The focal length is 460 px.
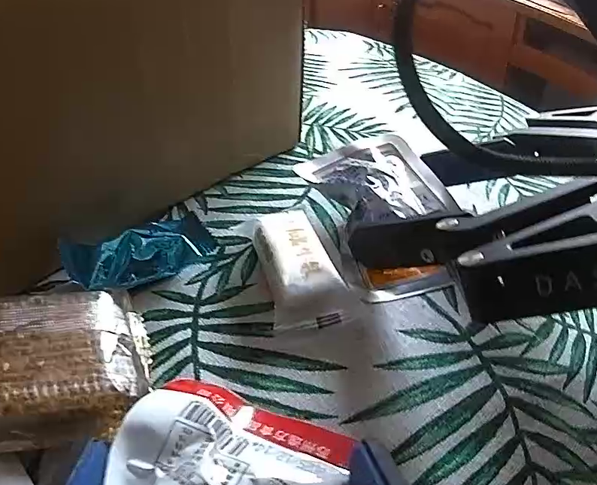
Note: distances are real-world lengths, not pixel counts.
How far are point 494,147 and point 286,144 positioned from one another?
10.6 cm

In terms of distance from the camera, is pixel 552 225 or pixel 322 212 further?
pixel 322 212

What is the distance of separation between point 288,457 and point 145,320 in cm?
7.5

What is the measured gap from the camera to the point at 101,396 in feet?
0.368

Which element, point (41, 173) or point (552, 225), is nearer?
point (552, 225)

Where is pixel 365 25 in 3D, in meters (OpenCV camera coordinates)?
(0.232, -0.705, 1.374)

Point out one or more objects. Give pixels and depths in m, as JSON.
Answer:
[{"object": "blue foil wrapper", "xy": [137, 258], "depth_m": 0.161}, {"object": "large cardboard box", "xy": [9, 130], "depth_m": 0.128}]

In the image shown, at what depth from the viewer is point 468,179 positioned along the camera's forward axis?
8.49 inches

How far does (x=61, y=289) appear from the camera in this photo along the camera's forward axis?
0.166 meters

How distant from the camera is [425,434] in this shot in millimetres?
131

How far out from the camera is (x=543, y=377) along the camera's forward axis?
0.149 meters

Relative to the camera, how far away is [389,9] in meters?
1.276

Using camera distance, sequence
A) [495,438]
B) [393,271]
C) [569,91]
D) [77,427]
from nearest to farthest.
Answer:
[77,427] → [495,438] → [393,271] → [569,91]

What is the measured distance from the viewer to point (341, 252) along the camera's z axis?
0.191m

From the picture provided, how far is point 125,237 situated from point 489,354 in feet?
0.457

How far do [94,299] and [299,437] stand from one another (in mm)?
75

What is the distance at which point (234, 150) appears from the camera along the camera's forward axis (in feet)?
0.710

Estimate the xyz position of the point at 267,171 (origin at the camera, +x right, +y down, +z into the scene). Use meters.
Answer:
(-0.015, -0.036, 0.232)
